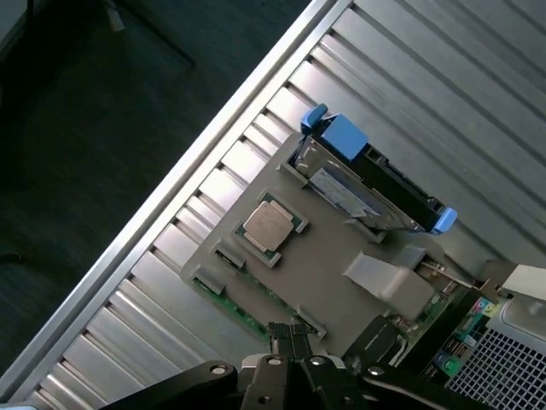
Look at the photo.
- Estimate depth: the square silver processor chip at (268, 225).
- Looks like 35.3 centimetres.
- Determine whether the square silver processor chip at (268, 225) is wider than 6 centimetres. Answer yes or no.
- no
